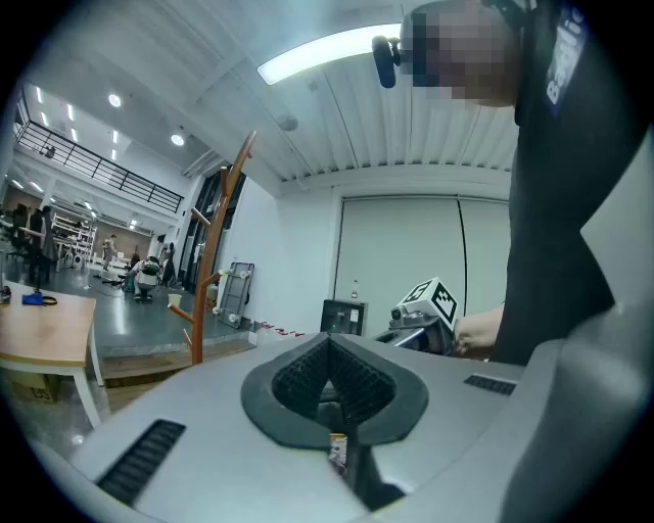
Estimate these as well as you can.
The real-world distance between point (296, 313) and point (308, 236) is approximately 3.8 ft.
Point (308, 236) has a depth from the camera of 7.7 ft.
The camera sees point (388, 264) at a depth of 6.8 ft.
Straight-line distance, point (240, 332) to point (368, 325): 6.4 ft.
Point (360, 153) is at a depth of 6.1 ft.
The distance from the camera to point (368, 325) is 6.6 ft.
From the lens, point (240, 332) is about 6.9 ft away.
